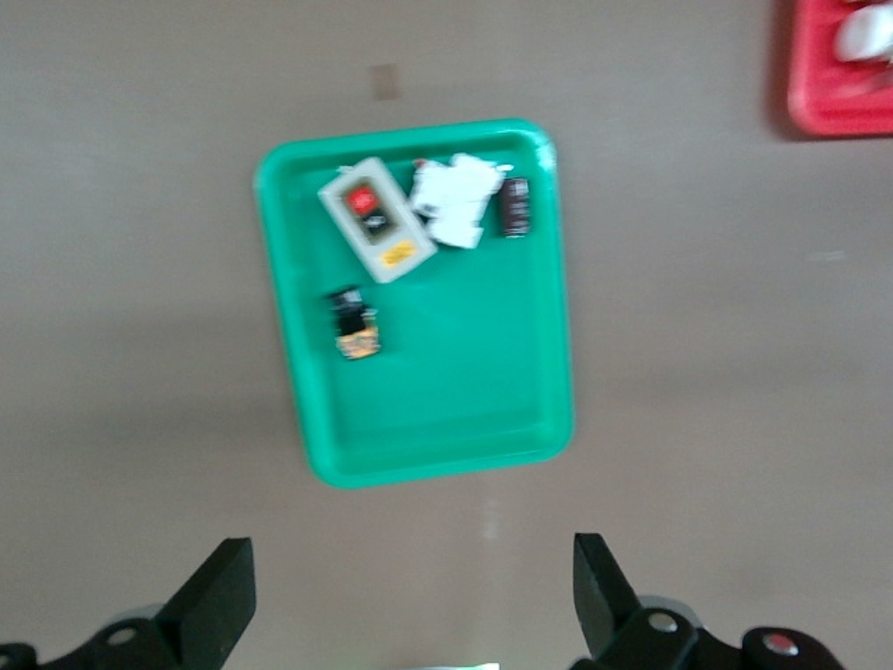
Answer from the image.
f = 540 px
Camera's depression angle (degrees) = 76
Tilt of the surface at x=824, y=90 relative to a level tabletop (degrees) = 0
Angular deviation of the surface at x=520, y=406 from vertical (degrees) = 89
